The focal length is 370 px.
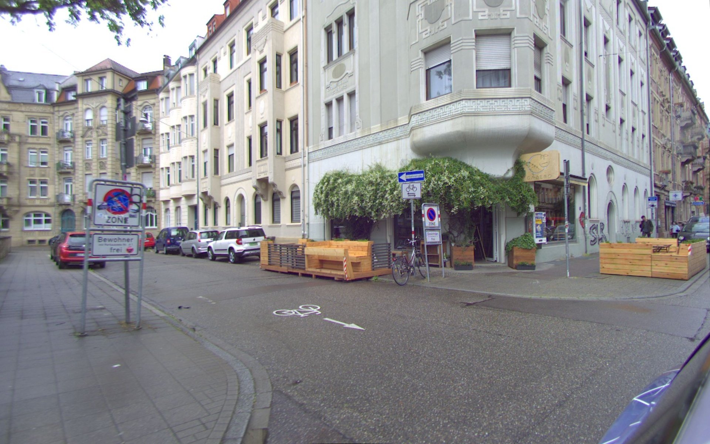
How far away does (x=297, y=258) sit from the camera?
1218 cm

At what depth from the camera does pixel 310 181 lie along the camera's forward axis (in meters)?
18.9

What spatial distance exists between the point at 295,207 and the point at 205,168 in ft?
39.9

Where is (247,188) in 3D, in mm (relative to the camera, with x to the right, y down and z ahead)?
(-6743, -1849, 24223)

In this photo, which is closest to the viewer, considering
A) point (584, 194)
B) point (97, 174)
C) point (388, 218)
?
point (388, 218)

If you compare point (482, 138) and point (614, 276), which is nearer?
point (614, 276)

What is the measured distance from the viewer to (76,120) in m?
43.8

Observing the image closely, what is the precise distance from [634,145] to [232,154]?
88.8 feet

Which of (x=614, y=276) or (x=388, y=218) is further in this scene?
(x=388, y=218)

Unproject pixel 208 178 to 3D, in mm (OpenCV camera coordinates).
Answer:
(-10564, -2791, 27364)

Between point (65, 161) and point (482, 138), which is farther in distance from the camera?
point (65, 161)

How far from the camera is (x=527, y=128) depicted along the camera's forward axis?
11176 mm

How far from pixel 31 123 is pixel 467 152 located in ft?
177

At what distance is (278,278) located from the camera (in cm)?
1130

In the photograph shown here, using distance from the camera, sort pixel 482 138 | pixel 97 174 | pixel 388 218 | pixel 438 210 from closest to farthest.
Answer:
pixel 482 138 → pixel 438 210 → pixel 388 218 → pixel 97 174

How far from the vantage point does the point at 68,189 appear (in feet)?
146

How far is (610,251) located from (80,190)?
163ft

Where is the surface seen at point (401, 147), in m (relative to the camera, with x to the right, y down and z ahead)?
(1.98, -2.61, 14.14)

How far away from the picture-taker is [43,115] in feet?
146

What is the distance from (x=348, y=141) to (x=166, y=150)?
28851 millimetres

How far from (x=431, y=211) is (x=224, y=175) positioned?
20.5 metres

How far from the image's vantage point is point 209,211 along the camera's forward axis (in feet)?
96.2

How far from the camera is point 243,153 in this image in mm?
24685
